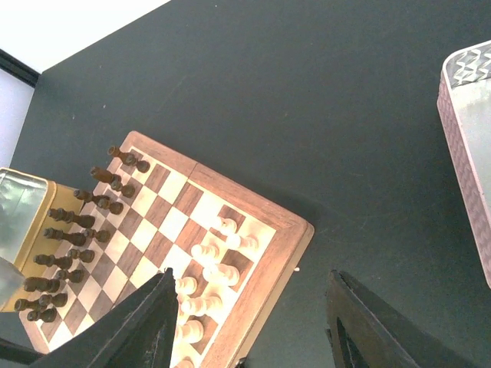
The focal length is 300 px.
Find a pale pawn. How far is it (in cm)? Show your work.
Position in the image: (220, 274)
Edges: (219, 284), (223, 263)
Apparent size = √((223 − 219)² + (284 − 263)²) = 21 px
Actual size ≈ 1.8 cm
Distance = focal length × actual size / apparent size = 300 × 1.8 / 21 = 25.7 cm
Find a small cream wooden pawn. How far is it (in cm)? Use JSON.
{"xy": [189, 333], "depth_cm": 25.3}
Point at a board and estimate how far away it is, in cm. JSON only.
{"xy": [179, 193], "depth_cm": 32.9}
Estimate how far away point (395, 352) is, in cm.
5.3
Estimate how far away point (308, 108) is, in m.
0.318
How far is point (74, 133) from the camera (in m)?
0.536
